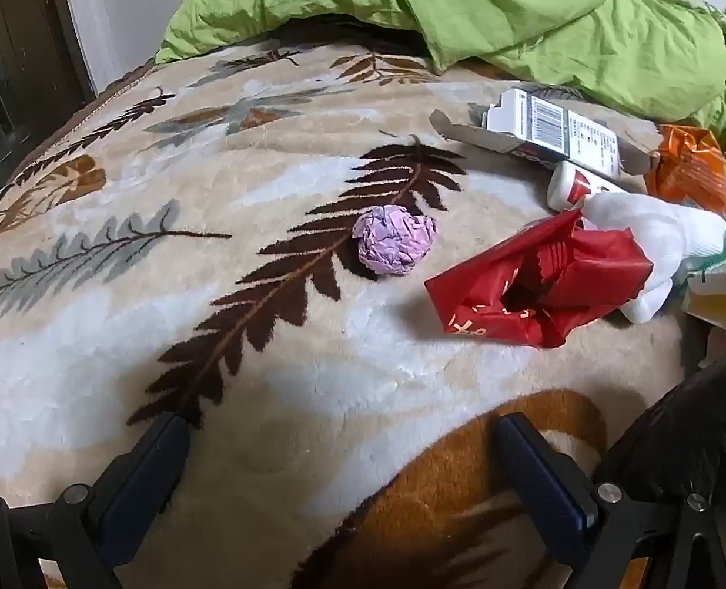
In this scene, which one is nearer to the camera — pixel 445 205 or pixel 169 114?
pixel 445 205

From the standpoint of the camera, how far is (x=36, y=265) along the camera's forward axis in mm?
153

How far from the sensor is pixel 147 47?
2.080 feet

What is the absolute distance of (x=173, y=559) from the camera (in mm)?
70

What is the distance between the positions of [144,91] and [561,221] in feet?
1.648

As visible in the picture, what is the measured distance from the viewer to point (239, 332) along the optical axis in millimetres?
125

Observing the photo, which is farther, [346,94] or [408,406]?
[346,94]

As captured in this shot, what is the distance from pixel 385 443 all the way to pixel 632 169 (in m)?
0.217

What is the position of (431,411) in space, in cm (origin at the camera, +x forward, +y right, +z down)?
(10.7, 2.2, 3.6)

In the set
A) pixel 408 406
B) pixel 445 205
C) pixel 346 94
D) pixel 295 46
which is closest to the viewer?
pixel 408 406

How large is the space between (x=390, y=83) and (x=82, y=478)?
36.9 centimetres

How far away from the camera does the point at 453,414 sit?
0.107 m

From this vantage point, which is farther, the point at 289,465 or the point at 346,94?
the point at 346,94

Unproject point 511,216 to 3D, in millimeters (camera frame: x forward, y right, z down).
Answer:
(175, 77, -41)

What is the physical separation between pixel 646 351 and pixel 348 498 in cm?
13.9

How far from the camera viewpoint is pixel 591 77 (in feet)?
1.152

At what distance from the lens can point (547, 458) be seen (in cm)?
7.7

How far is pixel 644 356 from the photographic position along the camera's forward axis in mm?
121

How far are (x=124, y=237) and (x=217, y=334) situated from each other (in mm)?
96

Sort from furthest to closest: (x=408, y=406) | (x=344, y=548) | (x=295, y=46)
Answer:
(x=295, y=46), (x=408, y=406), (x=344, y=548)

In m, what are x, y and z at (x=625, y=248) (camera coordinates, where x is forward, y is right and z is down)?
(0.104, 0.094, -0.018)

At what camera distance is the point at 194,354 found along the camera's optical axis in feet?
0.385

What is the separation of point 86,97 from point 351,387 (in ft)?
3.336
